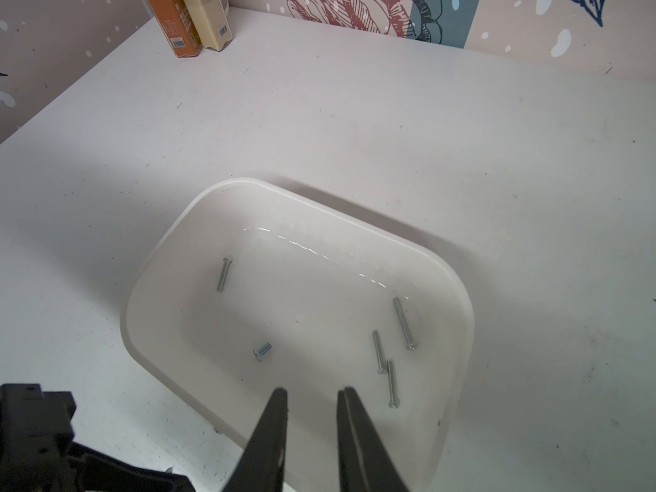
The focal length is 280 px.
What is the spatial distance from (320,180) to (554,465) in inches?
12.01

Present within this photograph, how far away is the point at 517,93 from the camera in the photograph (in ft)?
1.24

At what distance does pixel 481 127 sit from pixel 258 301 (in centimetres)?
33.1

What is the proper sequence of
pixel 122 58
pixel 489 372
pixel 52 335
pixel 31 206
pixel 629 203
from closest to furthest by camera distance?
pixel 489 372 → pixel 52 335 → pixel 629 203 → pixel 31 206 → pixel 122 58

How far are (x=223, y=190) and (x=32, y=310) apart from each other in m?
0.25

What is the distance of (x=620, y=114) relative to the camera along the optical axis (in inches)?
13.94

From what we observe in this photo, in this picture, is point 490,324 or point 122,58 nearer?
point 490,324

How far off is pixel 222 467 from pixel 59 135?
0.50 meters

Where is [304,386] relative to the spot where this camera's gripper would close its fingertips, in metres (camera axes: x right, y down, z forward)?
(-0.014, 0.062, 0.140)

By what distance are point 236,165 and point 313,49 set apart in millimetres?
242

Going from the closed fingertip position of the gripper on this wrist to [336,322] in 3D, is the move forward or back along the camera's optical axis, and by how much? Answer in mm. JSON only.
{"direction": "forward", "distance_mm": 161}

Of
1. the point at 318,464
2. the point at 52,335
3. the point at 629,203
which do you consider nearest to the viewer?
the point at 318,464

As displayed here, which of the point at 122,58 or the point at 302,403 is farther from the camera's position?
the point at 122,58

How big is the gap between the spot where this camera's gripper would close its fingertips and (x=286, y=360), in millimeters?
159

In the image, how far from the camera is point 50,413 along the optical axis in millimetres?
101

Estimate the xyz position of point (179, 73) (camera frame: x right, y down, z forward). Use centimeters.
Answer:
(-24.9, -26.9, 44.2)

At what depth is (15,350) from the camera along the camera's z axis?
0.26 meters

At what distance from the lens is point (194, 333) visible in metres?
0.26

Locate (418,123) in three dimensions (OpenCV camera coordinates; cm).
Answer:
(11.6, -14.8, 36.4)

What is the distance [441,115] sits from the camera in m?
0.37

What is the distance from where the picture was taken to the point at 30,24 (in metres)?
0.43

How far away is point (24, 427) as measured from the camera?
0.09m

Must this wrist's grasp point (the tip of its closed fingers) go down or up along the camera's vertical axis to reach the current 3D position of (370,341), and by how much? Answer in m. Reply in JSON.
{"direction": "down", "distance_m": 0.029}

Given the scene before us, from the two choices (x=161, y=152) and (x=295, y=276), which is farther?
(x=161, y=152)

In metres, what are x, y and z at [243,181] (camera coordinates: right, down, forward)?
(-0.081, -0.057, 0.256)

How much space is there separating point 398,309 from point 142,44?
62.1 centimetres

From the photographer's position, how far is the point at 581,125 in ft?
1.15
